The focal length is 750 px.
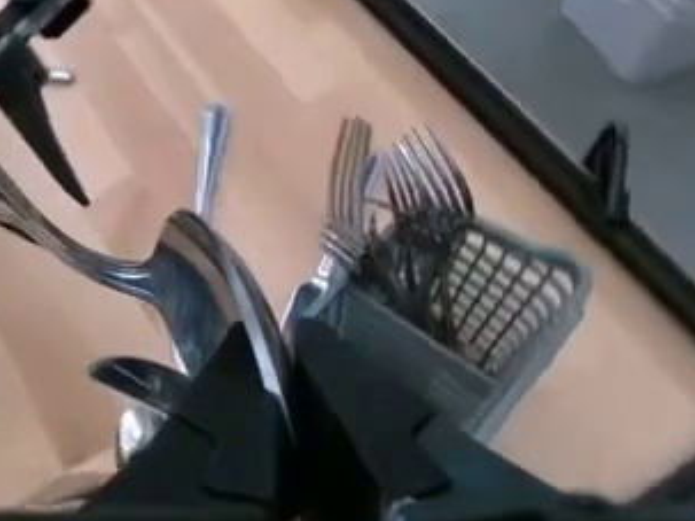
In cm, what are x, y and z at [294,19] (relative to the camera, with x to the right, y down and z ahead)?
(-4.5, -20.2, 62.2)

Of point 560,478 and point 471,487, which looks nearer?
point 471,487

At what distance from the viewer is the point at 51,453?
44.7cm

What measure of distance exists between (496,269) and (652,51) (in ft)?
4.590

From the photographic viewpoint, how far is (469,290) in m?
0.421

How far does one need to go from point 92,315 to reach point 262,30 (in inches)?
11.03

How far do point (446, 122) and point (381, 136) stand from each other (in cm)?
5.0

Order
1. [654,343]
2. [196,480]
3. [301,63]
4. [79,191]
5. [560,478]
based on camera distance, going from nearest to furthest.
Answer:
[196,480]
[79,191]
[560,478]
[654,343]
[301,63]

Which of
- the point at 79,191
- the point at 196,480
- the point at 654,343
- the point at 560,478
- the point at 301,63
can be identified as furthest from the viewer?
the point at 301,63

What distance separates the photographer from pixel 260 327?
0.099 m

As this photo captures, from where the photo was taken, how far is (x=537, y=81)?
1.701 metres

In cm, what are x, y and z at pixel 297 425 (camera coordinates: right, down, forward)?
(-0.6, 2.0, 9.1)

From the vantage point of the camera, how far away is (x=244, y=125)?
0.570 metres

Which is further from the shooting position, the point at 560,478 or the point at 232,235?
the point at 232,235

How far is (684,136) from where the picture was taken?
1.664 meters

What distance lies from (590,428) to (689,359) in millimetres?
81

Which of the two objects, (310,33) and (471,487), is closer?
(471,487)

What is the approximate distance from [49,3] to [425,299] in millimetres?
234

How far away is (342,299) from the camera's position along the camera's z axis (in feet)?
1.257

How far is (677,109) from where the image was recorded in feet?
5.566

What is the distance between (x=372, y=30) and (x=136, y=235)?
26.2cm

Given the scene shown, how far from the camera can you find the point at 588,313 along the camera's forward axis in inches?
20.59

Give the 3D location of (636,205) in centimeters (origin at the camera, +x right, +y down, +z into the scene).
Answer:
(55.1, -11.0, 158.0)
